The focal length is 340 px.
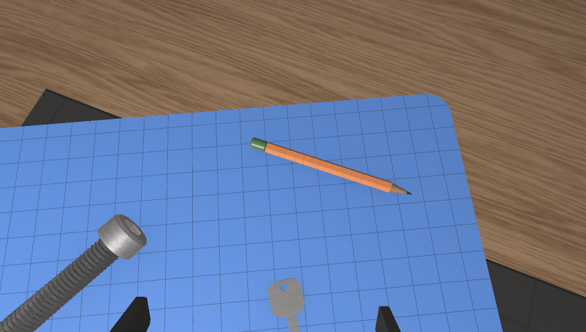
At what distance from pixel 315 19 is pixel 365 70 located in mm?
280

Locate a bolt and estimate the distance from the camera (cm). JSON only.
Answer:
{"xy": [77, 274], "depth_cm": 18.8}

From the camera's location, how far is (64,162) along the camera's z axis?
22.4 cm

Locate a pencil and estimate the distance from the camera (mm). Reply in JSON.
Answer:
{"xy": [326, 166], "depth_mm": 216}

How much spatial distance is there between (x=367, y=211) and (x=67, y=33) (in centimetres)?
146.1

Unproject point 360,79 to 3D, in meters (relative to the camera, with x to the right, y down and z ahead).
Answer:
(0.239, -0.307, 1.197)

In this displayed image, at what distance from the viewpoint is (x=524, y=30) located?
1.25 metres

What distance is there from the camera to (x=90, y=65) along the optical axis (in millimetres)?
1216

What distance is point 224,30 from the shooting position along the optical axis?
125.5 centimetres

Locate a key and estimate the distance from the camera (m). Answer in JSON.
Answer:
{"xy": [287, 301], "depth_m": 0.197}

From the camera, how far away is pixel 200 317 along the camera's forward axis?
198 millimetres

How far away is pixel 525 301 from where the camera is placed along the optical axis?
0.20 m

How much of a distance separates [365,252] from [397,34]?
1.22 m

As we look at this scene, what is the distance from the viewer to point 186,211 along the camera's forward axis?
215 mm

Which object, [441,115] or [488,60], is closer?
[441,115]

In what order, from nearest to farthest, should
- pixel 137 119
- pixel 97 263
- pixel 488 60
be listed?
1. pixel 97 263
2. pixel 137 119
3. pixel 488 60

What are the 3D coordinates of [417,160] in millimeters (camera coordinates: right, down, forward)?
(82, -4, 224)

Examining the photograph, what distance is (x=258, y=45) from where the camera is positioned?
4.057 feet

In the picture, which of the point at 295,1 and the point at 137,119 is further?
the point at 295,1

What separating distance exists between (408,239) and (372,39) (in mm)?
1174
